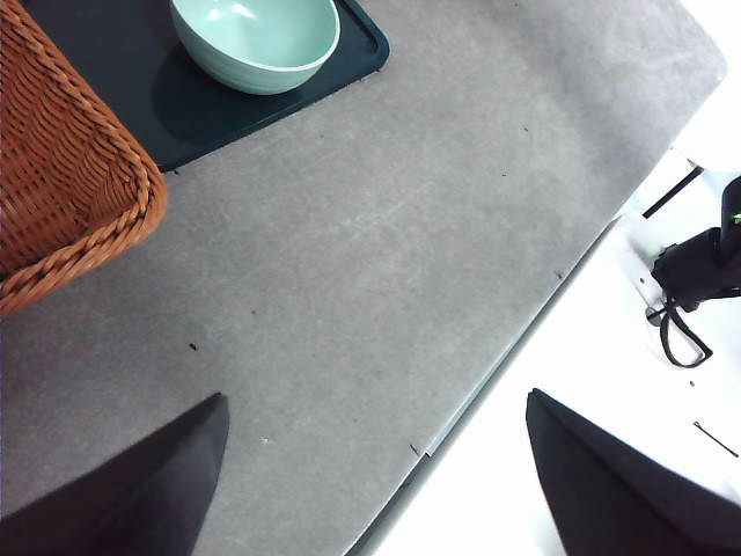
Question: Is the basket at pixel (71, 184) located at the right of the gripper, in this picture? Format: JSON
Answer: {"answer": false}

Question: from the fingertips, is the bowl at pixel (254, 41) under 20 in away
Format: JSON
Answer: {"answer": true}

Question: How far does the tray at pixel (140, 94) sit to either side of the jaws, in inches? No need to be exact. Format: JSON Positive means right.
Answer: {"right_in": -7}

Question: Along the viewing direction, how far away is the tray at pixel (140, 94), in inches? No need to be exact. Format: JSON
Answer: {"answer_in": 14}

